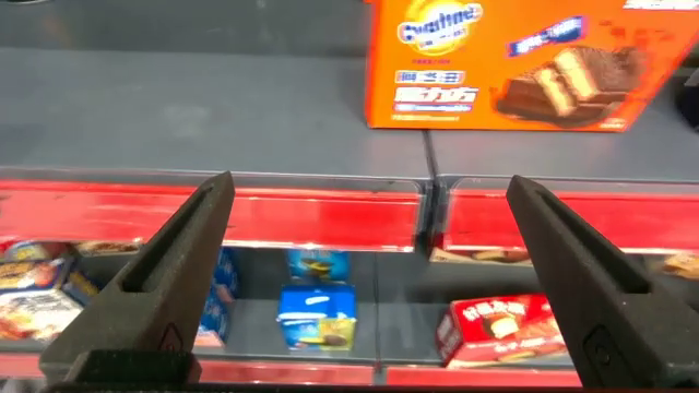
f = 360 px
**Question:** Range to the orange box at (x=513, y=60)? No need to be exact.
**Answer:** 21 centimetres

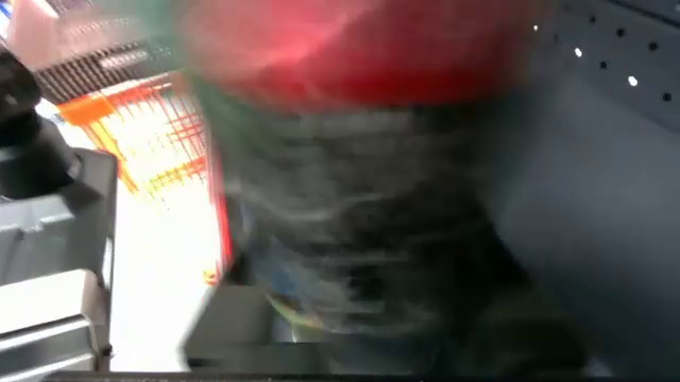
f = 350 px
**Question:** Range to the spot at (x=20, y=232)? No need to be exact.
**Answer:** 38 centimetres

